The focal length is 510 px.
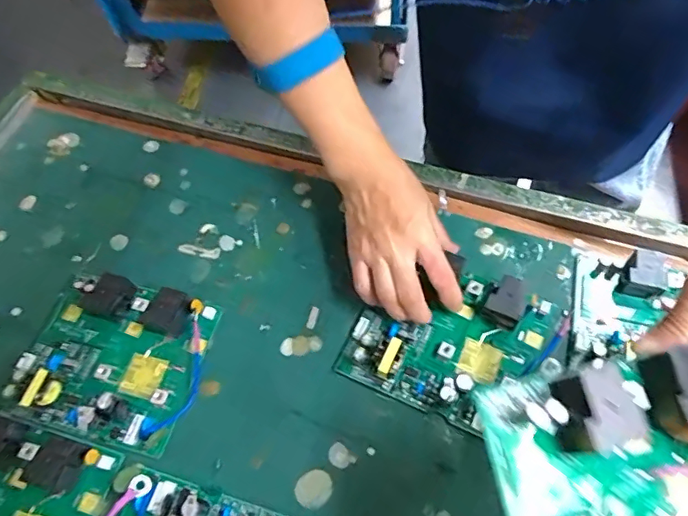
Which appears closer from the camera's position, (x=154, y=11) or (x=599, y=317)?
(x=599, y=317)

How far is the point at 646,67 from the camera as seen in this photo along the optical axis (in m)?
0.449

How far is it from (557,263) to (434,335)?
120 millimetres

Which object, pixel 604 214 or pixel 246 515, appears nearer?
pixel 246 515

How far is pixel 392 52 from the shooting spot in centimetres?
105.7

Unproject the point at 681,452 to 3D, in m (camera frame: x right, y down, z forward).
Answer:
(0.150, 0.087, 0.218)

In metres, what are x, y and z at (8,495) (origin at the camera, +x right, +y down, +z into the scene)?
(-0.225, 0.160, 0.354)

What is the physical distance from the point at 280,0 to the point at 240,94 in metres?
0.834

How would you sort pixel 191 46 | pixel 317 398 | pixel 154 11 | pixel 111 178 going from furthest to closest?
pixel 191 46 → pixel 154 11 → pixel 111 178 → pixel 317 398

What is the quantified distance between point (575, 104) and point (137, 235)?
428 millimetres

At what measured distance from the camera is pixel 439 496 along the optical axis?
0.330 metres

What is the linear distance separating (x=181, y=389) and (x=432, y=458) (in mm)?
187

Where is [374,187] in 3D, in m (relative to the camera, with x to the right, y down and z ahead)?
(0.022, -0.050, 0.356)

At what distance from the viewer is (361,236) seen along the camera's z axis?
1.198ft

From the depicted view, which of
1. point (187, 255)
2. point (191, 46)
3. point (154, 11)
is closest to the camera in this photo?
point (187, 255)

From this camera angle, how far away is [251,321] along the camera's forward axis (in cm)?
40.1

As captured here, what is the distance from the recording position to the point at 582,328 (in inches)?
14.64

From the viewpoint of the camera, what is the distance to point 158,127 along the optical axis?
19.57 inches

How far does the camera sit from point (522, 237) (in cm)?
41.4

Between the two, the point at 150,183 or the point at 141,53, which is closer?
the point at 150,183

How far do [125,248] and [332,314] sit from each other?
0.188 metres

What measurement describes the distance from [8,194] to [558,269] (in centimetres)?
48.3

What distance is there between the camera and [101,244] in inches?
17.44
